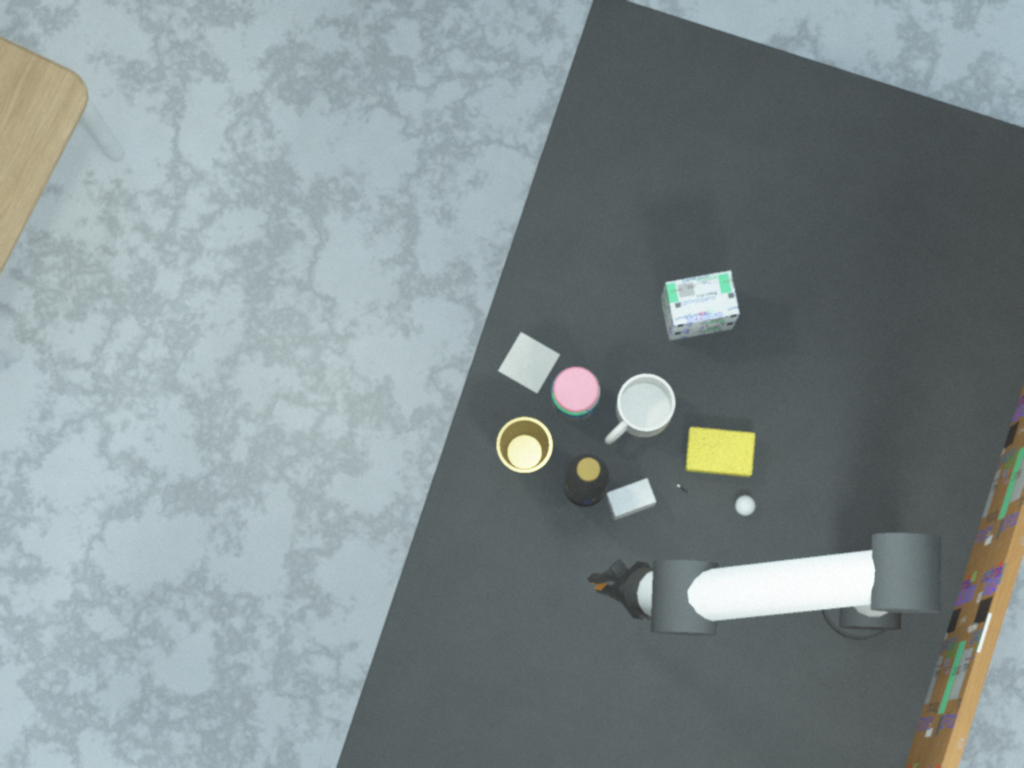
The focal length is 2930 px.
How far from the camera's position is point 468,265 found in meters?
4.939

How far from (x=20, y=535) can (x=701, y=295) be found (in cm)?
144.2

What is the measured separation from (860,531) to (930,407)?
7.95 inches

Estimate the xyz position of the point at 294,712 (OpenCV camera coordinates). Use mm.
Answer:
(-360, 543, 4843)

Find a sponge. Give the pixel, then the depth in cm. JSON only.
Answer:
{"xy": [720, 452], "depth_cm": 408.0}

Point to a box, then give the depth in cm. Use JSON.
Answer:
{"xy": [630, 499], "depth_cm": 404.9}

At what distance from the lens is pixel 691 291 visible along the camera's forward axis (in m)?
4.002

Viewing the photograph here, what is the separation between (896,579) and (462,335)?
1574 millimetres

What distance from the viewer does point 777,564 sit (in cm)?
360.5

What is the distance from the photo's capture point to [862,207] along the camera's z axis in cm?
416.1

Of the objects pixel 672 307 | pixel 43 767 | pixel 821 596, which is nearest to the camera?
pixel 821 596

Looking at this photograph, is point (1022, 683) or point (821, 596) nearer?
point (821, 596)

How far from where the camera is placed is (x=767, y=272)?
4150 millimetres

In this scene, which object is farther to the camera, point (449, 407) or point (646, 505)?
point (449, 407)

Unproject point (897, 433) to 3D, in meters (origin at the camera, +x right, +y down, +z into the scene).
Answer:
(0.542, 0.070, 4.119)

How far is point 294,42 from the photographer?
16.373 ft

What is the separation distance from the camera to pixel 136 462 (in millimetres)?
4899

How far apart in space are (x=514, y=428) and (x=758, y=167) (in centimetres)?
51.9

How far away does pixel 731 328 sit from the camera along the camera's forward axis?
413.0 cm
